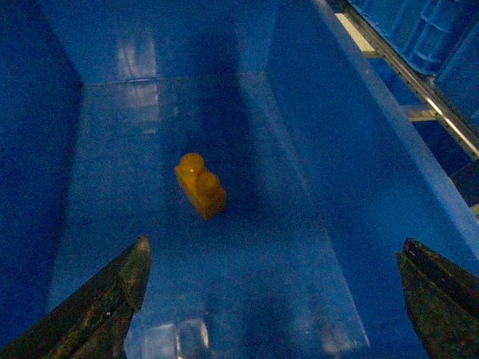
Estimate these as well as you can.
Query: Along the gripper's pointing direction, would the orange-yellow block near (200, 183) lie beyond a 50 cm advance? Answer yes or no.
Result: No.
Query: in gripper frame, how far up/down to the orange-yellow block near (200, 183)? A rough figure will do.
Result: Down by 10 cm.
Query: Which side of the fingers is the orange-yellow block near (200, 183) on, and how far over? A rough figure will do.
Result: Left by 6 cm.
